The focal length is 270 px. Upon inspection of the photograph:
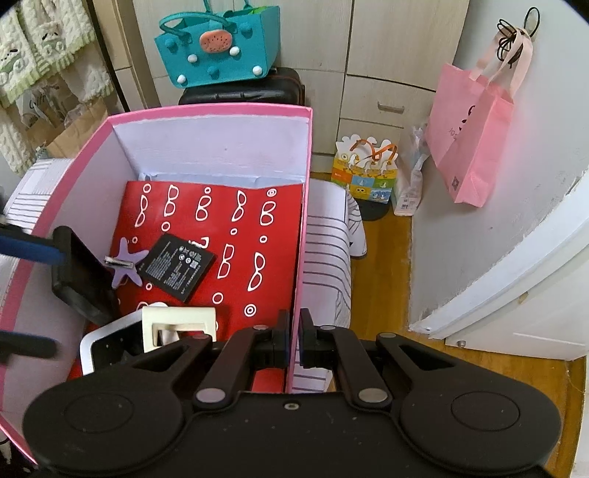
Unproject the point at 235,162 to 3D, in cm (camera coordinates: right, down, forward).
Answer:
(-5.7, -9.6, 27.0)

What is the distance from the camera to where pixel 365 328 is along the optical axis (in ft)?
3.123

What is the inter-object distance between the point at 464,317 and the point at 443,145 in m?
0.497

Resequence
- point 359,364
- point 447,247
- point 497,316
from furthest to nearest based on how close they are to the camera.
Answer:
1. point 447,247
2. point 497,316
3. point 359,364

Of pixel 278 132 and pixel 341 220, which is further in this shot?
pixel 341 220

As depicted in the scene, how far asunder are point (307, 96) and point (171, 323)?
958 millimetres

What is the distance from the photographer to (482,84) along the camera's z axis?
0.431 metres

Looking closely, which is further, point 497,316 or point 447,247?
point 447,247

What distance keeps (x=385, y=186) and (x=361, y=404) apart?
1.111 metres

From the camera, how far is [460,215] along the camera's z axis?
0.653 meters

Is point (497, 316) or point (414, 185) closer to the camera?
point (497, 316)

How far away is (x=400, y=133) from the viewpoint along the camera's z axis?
0.956 metres

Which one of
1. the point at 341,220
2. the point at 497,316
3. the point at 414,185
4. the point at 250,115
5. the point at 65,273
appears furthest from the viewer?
the point at 414,185

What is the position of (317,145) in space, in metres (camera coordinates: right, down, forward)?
(0.115, -0.464, 1.094)

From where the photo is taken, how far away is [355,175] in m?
1.025

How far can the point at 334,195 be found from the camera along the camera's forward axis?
1.033 ft

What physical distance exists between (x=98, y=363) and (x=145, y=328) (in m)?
0.075

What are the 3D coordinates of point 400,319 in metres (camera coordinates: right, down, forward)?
(0.414, 0.241, 0.955)

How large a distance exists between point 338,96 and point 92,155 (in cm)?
89.7

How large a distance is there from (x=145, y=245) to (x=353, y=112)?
3.058 ft

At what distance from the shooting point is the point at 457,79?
50.0 centimetres

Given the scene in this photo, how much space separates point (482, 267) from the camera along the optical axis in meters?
0.516

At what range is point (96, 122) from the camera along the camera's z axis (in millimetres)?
894
